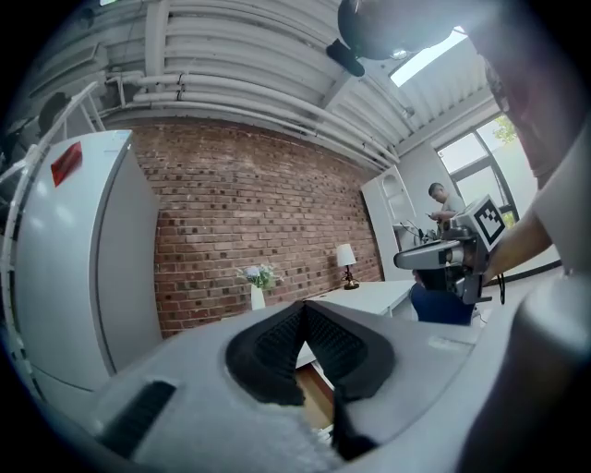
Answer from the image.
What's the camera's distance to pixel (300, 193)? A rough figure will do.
about 1.30 meters

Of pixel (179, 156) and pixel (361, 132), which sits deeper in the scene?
pixel (361, 132)

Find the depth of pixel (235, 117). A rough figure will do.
about 1.13 meters

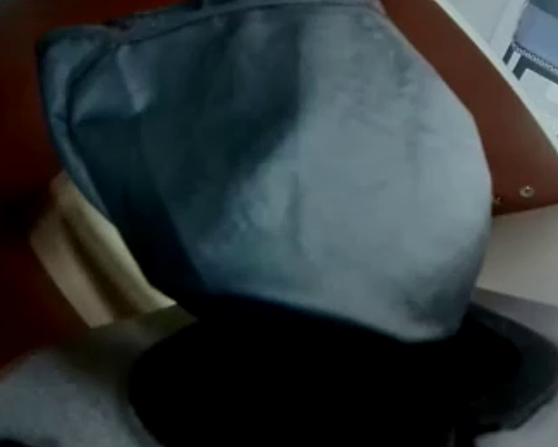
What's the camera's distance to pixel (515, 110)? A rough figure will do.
about 0.12 meters

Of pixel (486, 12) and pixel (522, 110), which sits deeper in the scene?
pixel (486, 12)

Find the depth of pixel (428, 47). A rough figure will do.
about 0.13 meters

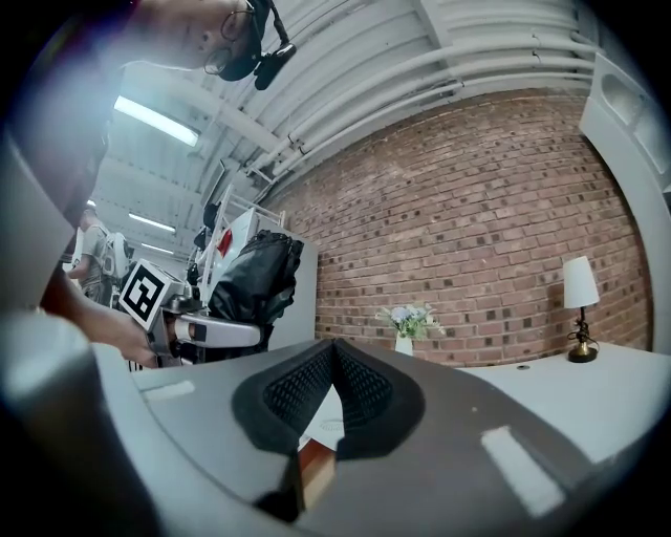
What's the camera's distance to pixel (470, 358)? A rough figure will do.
about 0.53 meters

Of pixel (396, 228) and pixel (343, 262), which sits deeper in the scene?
pixel (343, 262)

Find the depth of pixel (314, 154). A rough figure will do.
about 1.39 meters

